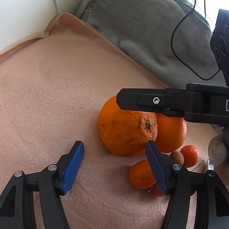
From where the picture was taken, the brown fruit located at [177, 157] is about 16.4 centimeters away.
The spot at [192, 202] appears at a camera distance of 15.1 centimeters.
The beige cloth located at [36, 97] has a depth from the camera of 12.1 centimeters.
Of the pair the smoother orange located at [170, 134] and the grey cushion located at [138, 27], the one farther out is the grey cushion.
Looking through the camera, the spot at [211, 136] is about 32.9 centimeters away.
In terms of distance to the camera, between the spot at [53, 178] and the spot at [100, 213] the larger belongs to the spot at [100, 213].
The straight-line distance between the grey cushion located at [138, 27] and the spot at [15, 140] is 28.7 centimeters.
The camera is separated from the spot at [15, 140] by 8.7 centimeters.
